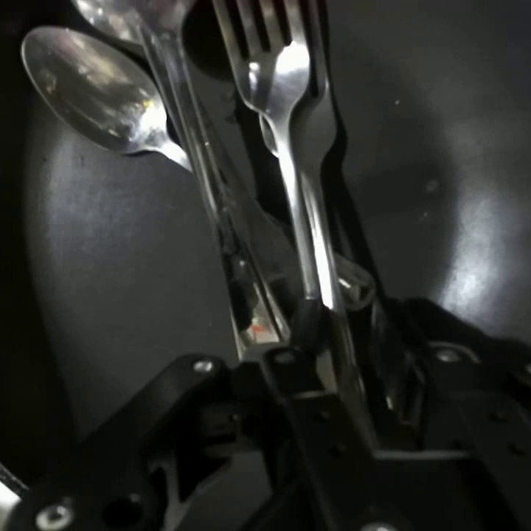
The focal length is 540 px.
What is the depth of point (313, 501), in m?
0.08
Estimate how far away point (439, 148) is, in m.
0.18
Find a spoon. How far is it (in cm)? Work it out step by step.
Location: (101, 94)
Edges: (87, 137), (132, 61)
Size in the image = √((132 - 87)² + (137 - 61)²) = 88 px
Physical size ≈ 2.8 cm
Distance from the camera = focal length · physical size / size in the image = 540 · 2.8 / 88 = 17.2 cm
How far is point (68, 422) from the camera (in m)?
0.18
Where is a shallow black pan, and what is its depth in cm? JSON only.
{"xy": [49, 279], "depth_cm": 18.5}
